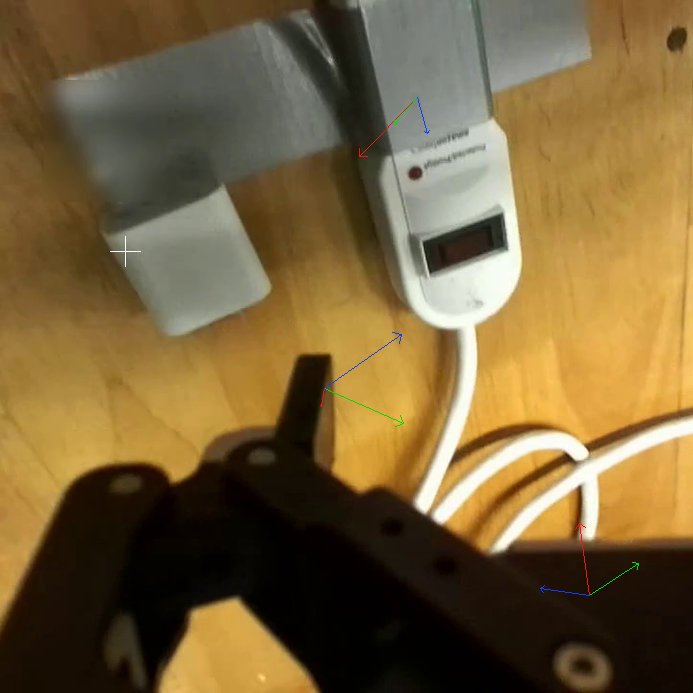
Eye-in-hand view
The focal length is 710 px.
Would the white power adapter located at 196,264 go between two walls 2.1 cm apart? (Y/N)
N

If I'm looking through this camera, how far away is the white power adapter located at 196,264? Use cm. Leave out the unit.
23.3

